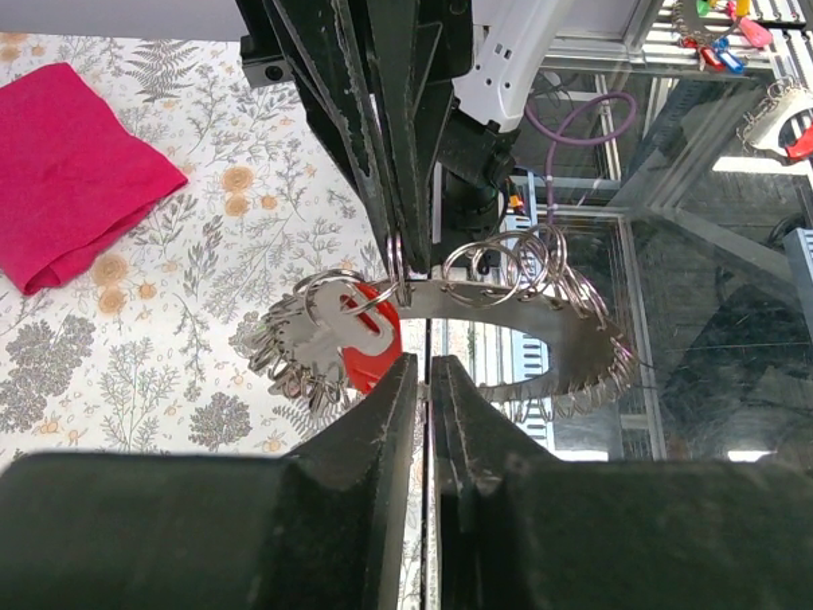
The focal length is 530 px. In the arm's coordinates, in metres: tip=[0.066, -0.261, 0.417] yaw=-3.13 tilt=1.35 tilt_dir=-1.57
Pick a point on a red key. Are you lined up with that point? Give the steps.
Red key: at (366, 371)
Spot straight below the gripper: (404, 507)
Error right in the image: about -0.016 m
Error up in the image: about 0.002 m
Image right, in the arm's axes = (cos(yaw), sin(yaw)) = (cos(-3.13), sin(-3.13)) = (-1.000, -0.012)
Image up, in the arm's axes = (-sin(yaw), cos(yaw)) = (0.012, -1.000)
Move = error right * image right + error up * image up = -0.016 * (-1.000, -0.012) + 0.002 * (0.012, -1.000) = (0.016, -0.002) m
Goal = tip + move = (0.066, -0.261) + (0.016, -0.002) = (0.082, -0.263) m
Length of the move = sqrt(0.016^2 + (-0.002)^2) = 0.016 m
Lined up (within 0.02 m)? 0.016 < 0.02, so yes
